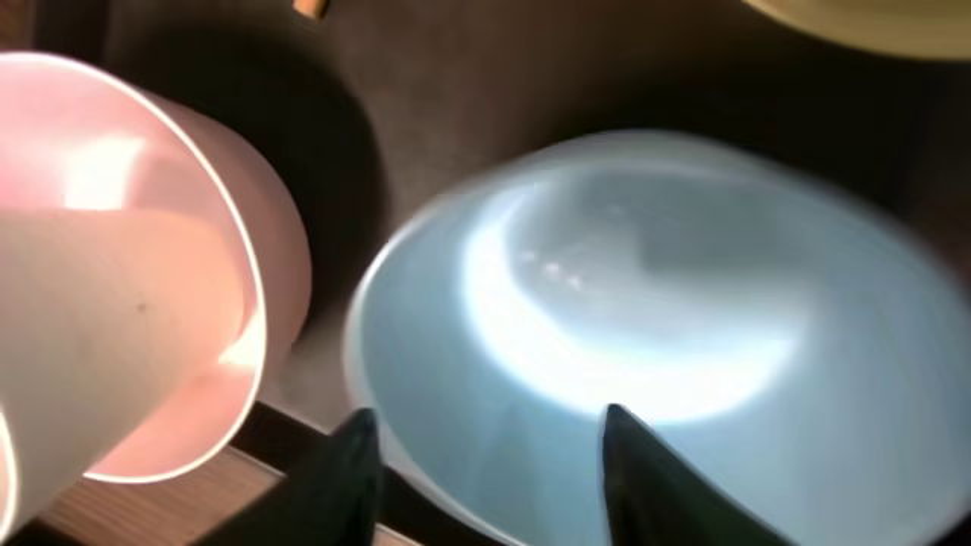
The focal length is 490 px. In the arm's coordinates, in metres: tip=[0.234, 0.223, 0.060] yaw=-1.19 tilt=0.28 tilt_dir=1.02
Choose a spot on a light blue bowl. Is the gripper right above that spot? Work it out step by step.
Light blue bowl: pixel (648, 275)
Where the gripper would land: (514, 340)
Offset right in the picture ≈ 0.038 m
Offset up in the picture ≈ 0.022 m
Picture right, in the arm's axes = (cos(yaw), sin(yaw)) = (cos(-1.19), sin(-1.19)) = (0.372, -0.928)
Picture up, in the arm's axes = (-sin(yaw), cos(yaw)) = (0.928, 0.372)
Move = offset right × picture right + offset up × picture up = 0.038 × (0.372, -0.928) + 0.022 × (0.928, 0.372) = (0.035, -0.027) m
Goal = tip + move = (0.234, 0.223) + (0.035, -0.027) = (0.269, 0.196) m
Distance to move = √(0.035² + (-0.027)²) = 0.044 m
Lined up (within 0.02 m)? 0.044 ≥ 0.02, so no
